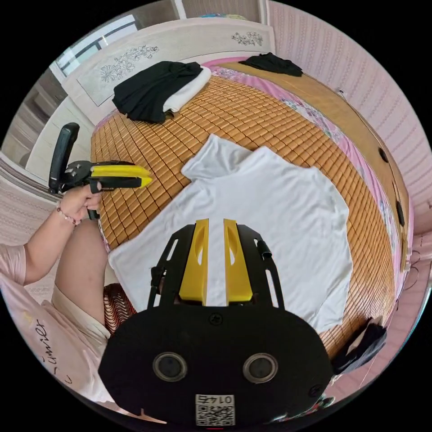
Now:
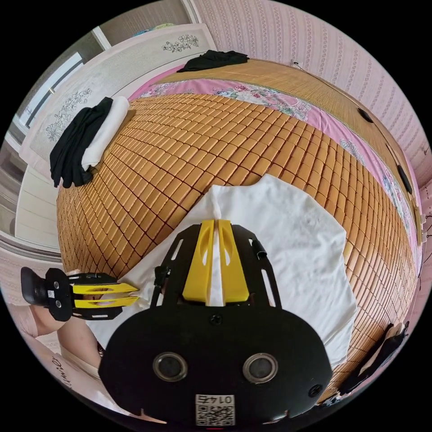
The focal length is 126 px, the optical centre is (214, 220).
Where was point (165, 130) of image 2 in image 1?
[246, 111]
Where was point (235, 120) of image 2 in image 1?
[293, 128]
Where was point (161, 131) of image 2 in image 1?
[243, 110]
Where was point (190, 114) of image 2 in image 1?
[264, 108]
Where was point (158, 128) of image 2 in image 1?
[239, 107]
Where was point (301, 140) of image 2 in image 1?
[332, 156]
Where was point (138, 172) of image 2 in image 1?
[226, 132]
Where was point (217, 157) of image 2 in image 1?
[285, 146]
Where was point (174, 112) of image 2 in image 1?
[250, 100]
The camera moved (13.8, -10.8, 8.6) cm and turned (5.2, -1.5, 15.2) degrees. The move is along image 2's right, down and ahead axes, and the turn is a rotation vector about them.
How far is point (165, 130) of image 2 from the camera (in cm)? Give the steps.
Match in image 1: (246, 111)
Lens distortion: too large to triangulate
Estimated depth ≈ 24.7 cm
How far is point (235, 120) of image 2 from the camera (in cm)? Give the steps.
Match in image 1: (293, 128)
Lens distortion: too large to triangulate
Estimated depth ≈ 22.3 cm
